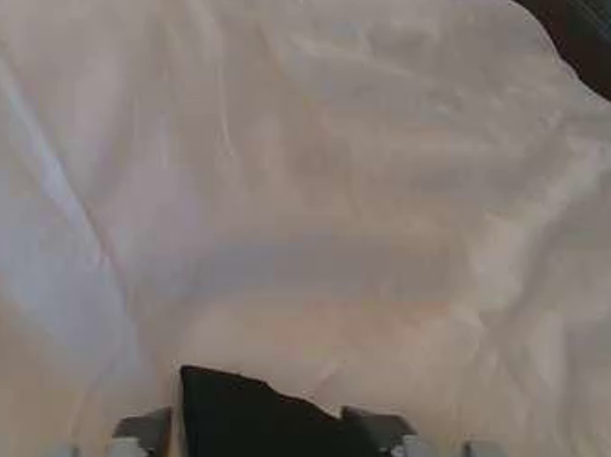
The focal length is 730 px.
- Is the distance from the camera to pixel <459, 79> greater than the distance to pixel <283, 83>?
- Yes.
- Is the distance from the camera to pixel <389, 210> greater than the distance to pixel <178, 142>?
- Yes.
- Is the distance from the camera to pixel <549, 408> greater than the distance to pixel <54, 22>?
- Yes.
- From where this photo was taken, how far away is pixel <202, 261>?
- Approximately 10.1 inches.
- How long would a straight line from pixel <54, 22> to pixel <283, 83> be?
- Approximately 6.6 inches.
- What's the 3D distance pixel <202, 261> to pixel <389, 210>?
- 7.2 inches
